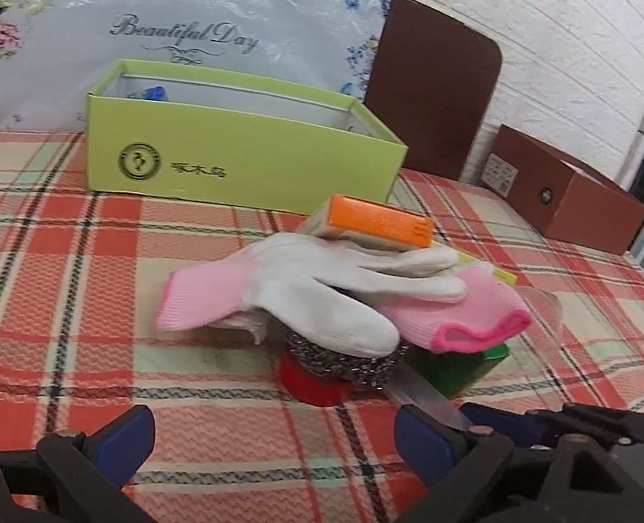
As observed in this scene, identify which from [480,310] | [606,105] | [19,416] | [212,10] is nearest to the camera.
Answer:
[19,416]

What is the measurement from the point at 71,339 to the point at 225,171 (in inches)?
7.95

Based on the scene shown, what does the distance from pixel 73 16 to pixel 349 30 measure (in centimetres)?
33.4

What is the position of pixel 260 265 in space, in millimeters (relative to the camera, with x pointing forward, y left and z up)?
(229, 32, -2)

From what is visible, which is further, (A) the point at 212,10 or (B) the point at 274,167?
(A) the point at 212,10

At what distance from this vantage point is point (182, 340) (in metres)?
0.24

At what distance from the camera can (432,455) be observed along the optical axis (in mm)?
111

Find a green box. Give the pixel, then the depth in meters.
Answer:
(465, 371), 0.245 meters

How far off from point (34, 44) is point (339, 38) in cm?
37.1

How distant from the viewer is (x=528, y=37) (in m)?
0.60

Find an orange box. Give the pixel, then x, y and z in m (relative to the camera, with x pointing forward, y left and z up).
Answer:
[379, 220], at (0.256, -0.034, 0.024)

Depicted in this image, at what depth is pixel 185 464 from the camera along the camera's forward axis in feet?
0.58

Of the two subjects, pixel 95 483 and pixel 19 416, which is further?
pixel 19 416

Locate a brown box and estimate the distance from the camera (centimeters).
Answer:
(572,187), 54.8 centimeters

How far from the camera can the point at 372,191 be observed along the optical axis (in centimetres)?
41.7

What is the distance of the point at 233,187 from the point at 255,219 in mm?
35

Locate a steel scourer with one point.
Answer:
[340,359]

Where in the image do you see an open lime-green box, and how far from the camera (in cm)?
(246, 157), 36.4 cm

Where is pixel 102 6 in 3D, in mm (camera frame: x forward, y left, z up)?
(394, 236, 298)

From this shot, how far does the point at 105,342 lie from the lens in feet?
0.73

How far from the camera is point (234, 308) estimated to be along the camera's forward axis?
211mm

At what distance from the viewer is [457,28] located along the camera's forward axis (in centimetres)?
54.8
